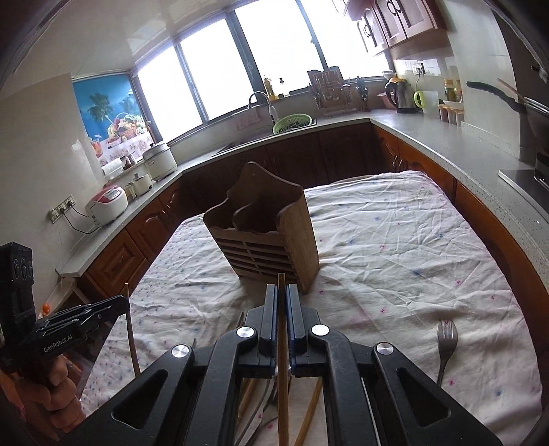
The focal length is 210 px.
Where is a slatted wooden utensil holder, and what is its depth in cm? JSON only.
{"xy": [264, 236], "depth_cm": 26.4}
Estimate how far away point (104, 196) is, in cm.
98.0
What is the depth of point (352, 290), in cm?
28.1
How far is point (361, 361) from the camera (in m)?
0.060
